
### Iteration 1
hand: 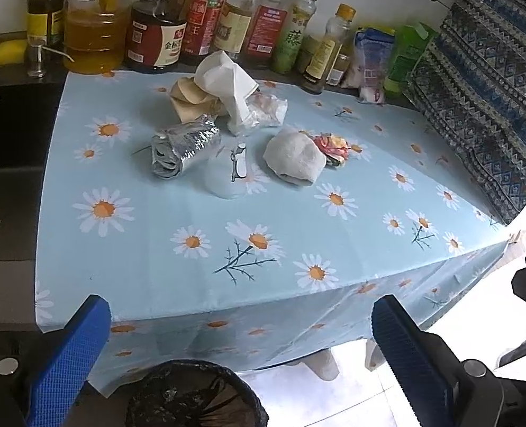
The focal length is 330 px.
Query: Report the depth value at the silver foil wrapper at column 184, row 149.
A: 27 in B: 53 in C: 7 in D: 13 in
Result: D
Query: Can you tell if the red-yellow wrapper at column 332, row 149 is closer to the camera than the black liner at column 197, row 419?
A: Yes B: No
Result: A
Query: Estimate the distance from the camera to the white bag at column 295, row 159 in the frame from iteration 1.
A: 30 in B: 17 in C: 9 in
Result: B

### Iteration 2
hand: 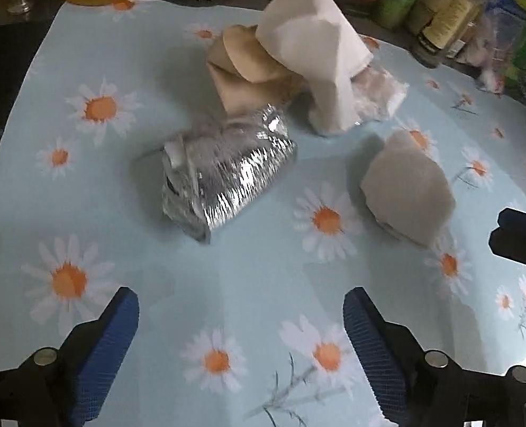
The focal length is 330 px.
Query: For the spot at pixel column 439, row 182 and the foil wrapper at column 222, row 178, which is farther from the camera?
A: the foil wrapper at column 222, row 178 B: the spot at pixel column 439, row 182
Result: B
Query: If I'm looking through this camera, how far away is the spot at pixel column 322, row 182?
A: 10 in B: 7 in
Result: A
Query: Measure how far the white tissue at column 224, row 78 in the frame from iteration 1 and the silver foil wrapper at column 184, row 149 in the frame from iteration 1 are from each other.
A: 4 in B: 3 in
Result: A
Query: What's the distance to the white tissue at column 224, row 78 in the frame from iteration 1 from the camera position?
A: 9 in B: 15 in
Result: B
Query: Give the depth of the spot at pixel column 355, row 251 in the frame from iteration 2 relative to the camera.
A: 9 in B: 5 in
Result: A
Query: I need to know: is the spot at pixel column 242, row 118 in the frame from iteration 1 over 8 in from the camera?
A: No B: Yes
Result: B
